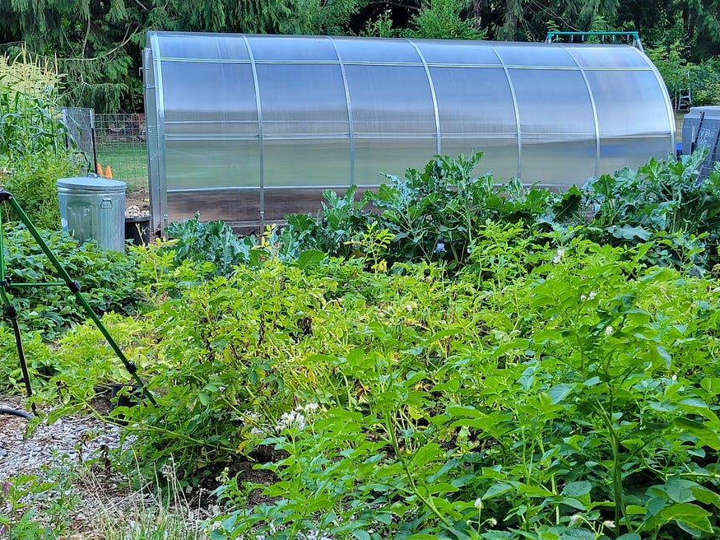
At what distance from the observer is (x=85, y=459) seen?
3.83 metres

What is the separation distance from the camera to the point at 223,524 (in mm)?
2116

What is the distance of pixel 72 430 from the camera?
4317 millimetres

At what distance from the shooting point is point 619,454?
2126mm

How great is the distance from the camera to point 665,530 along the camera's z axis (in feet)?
7.56

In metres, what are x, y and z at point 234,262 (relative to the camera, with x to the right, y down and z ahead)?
(-0.88, -0.05, 5.88)

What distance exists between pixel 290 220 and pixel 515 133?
14.2 feet

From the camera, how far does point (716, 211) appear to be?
617 cm

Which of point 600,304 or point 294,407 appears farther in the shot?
point 294,407

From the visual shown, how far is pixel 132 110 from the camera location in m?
23.0

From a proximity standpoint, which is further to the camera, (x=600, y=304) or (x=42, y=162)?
(x=42, y=162)

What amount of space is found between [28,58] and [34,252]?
51.7 feet

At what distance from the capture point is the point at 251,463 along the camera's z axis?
143 inches

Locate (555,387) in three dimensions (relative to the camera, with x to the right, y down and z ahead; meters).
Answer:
(0.49, 0.29, 2.06)

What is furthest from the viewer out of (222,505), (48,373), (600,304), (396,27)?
(396,27)

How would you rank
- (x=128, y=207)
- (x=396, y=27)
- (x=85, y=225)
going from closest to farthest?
(x=85, y=225) → (x=128, y=207) → (x=396, y=27)

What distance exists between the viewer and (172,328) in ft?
11.0

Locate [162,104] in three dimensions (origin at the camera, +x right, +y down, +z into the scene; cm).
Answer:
(-207, -173, 876)

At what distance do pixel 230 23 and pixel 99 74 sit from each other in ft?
12.1

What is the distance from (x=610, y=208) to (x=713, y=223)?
818 millimetres

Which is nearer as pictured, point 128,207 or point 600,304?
point 600,304

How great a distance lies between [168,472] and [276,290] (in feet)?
2.80

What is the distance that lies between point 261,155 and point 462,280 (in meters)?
5.10
